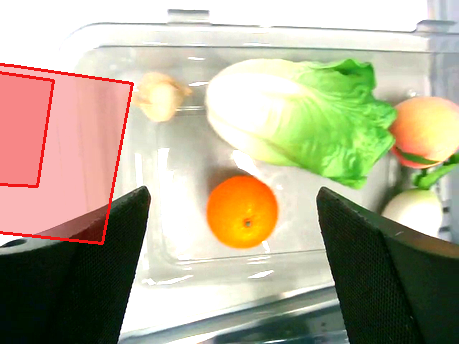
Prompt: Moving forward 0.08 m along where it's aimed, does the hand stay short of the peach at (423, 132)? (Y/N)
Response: Y

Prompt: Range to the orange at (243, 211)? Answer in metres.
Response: Its depth is about 0.263 m.

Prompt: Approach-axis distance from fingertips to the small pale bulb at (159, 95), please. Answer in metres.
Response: Close to 0.138 m.

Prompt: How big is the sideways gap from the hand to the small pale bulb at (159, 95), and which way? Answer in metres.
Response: Best guess: 0.065 m to the left.

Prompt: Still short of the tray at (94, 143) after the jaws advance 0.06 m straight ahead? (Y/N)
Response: Y

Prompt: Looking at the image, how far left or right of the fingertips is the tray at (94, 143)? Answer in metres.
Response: Something like 0.151 m to the left.

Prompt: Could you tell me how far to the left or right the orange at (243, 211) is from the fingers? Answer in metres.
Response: 0.016 m to the right to line up with the orange at (243, 211).

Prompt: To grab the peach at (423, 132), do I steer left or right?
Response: Right, as far as I can tell.

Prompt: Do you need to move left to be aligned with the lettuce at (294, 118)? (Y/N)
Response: N

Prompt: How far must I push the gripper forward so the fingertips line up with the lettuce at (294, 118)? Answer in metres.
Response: 0.095 m.

